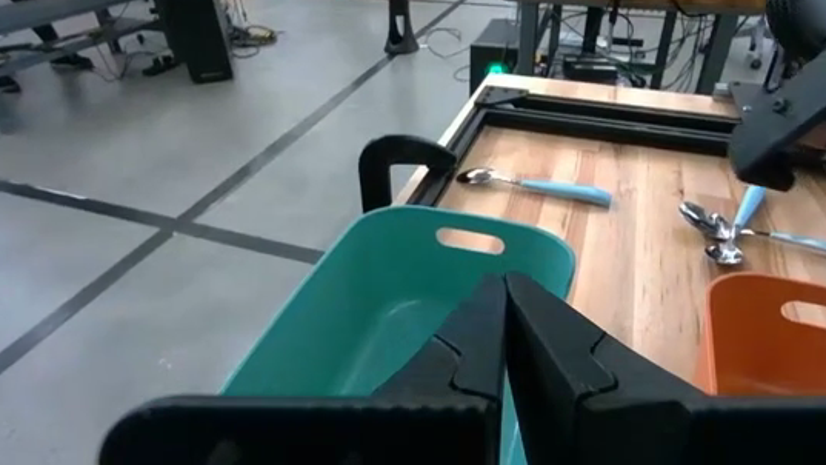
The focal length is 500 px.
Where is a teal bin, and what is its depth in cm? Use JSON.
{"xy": [377, 296], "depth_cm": 34.9}
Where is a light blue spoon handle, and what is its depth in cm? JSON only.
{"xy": [576, 191], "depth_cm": 48.5}
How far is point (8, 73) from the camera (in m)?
2.571
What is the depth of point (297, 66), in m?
3.237
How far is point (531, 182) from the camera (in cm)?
50.2
